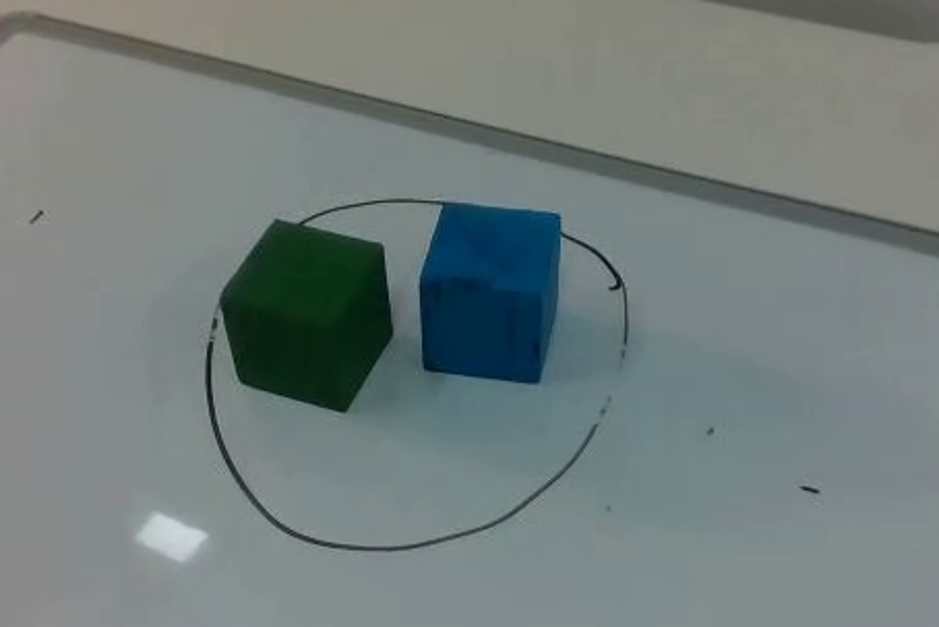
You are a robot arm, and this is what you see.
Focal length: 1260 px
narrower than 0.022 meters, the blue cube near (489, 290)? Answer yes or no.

no

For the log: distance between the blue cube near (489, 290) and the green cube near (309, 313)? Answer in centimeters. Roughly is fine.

Estimated: 7 centimeters.

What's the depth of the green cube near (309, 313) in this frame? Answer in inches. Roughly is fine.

It's about 19 inches away.

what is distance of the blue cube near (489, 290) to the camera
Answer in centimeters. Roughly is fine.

Roughly 47 centimeters from the viewpoint.

